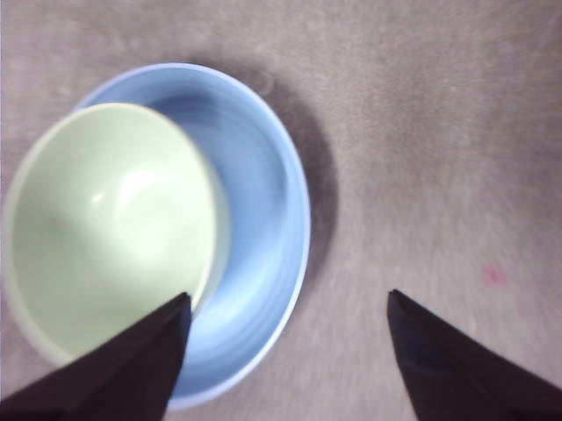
distance camera to point [68, 151]: 24 centimetres
distance camera to point [362, 222]: 22 centimetres
distance camera to point [430, 346]: 9 centimetres
